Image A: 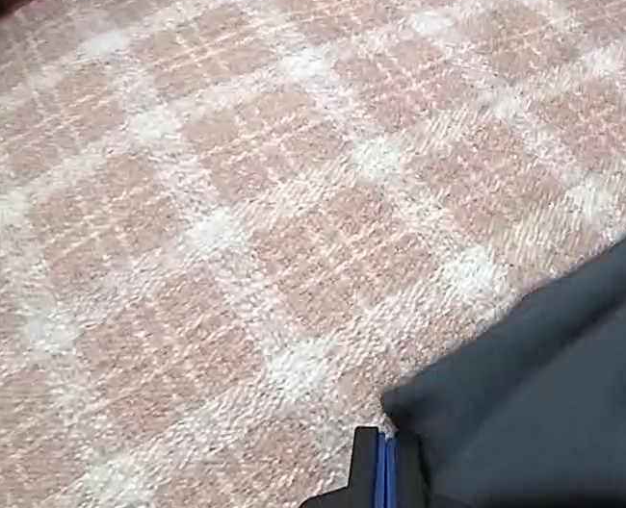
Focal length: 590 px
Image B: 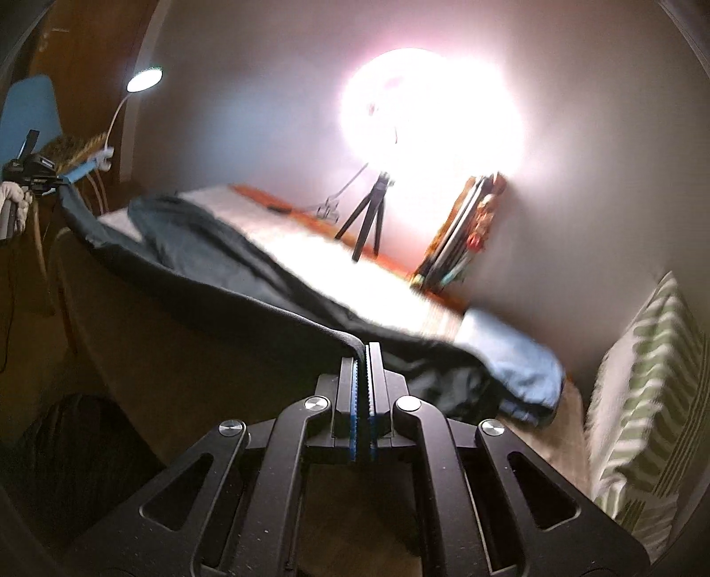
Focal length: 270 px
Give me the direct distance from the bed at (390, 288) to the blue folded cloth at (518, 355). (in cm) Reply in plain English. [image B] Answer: The real-world distance between the bed at (390, 288) and the blue folded cloth at (518, 355) is approximately 32.5 centimetres.
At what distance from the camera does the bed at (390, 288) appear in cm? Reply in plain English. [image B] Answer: Along the camera's viewing axis, the bed at (390, 288) is 60.1 centimetres out.
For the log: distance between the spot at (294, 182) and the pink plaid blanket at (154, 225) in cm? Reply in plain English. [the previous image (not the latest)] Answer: Straight-line distance, the spot at (294, 182) to the pink plaid blanket at (154, 225): 3.9 centimetres.
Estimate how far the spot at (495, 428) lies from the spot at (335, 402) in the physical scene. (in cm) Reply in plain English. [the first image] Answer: Measured point to point, the spot at (335, 402) and the spot at (495, 428) are 3.7 centimetres apart.
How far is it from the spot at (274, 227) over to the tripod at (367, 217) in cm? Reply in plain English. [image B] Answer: Taking depth into account, the spot at (274, 227) and the tripod at (367, 217) are 22.8 centimetres apart.
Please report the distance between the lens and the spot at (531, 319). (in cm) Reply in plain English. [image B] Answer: The depth of the spot at (531, 319) is 61.5 centimetres.
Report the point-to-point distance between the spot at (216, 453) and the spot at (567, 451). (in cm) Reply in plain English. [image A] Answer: Between the spot at (216, 453) and the spot at (567, 451), the distance is 7.4 centimetres.
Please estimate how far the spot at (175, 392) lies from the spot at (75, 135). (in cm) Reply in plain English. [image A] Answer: The estimated distance from the spot at (75, 135) to the spot at (175, 392) is 8.4 centimetres.
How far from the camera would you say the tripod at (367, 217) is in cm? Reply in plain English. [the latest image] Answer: Along the camera's viewing axis, the tripod at (367, 217) is 61.6 centimetres out.
